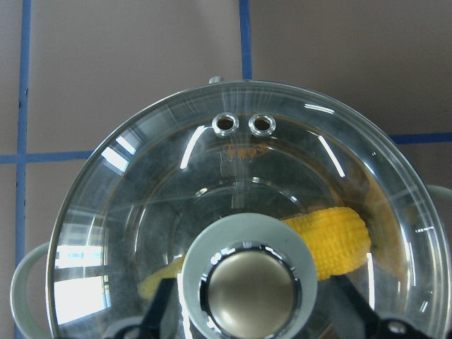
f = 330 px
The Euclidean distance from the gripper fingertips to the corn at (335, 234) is 10.4 cm.
